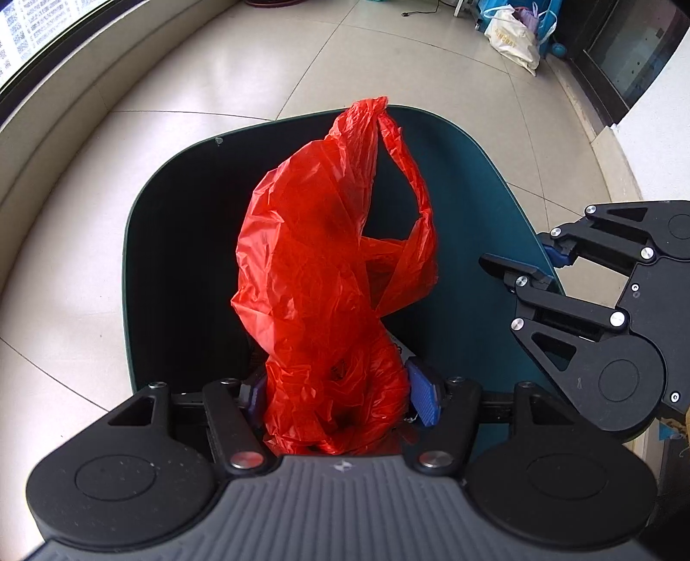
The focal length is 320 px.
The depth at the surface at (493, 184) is 182 millimeters.
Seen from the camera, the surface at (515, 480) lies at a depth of 48 millimeters.
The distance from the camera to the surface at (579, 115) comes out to 706 millimeters.
